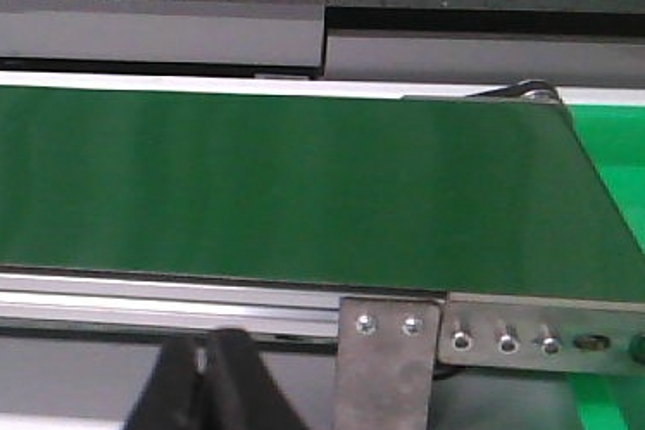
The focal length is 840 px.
Measuring sideways from the roller bracket located at (551, 339), which edge of the frame, left or right, could a ruler reach only in the longest distance?
=> Left.
After flipping this image so left swaps with right, is the roller bracket located at (551, 339) on the left or right?
=> Left.
